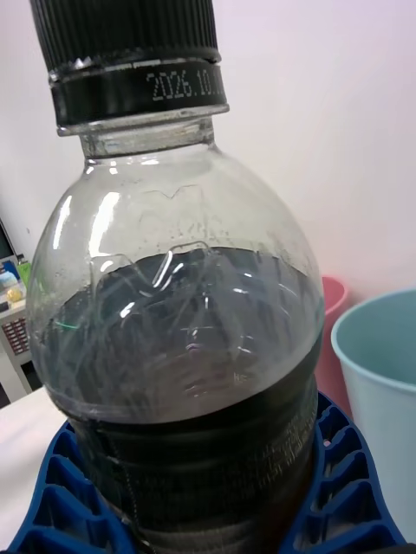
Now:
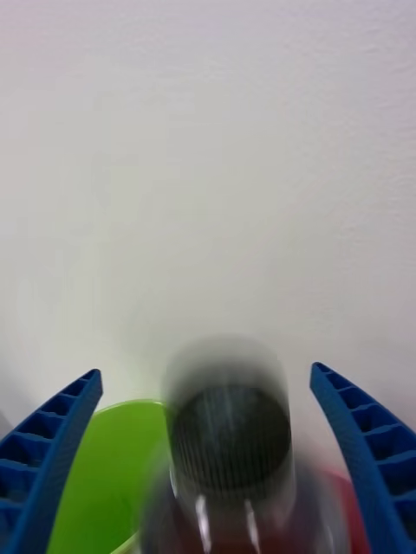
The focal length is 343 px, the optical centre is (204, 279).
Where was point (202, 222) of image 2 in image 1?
[268, 152]
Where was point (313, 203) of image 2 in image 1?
[314, 139]
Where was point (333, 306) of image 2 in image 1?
[321, 186]
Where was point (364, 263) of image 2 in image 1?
[332, 164]
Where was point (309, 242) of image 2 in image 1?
[312, 157]
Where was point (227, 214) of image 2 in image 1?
[279, 147]
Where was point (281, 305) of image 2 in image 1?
[300, 190]
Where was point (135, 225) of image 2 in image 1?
[236, 157]
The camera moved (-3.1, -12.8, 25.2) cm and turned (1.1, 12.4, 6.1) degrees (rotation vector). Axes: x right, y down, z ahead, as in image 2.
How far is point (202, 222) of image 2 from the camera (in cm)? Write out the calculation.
In image 1: (268, 152)
Lens distortion: small
With the camera's turn undone = (268, 152) rotated by (-1.1, -12.4, -6.1) degrees = (180, 159)
Parallax in y = 159 - 222 = -63 px
Pixels from centre = 159 - 279 = -120 px
Depth = (focal length * move down - pixels from centre * move ahead) / parallax = (343 * (-12.8) - (-120) * 25.2) / (-63) = (-4390.4 - (-3024)) / (-63) = -1366.4 / (-63) = 21.7 cm
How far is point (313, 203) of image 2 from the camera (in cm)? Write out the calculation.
In image 1: (314, 139)
Lens distortion: small
With the camera's turn undone = (314, 139) rotated by (-1.1, -12.4, -6.1) degrees = (222, 145)
Parallax in x = 222 - 313 = -91 px
Pixels from centre = 222 - 204 = 18 px
Depth = (focal length * move right - pixels from centre * move ahead) / parallax = (343 * (-3.1) - 18 * 25.2) / (-91) = (-1063.3 - 453.6) / (-91) = -1516.9 / (-91) = 16.7 cm
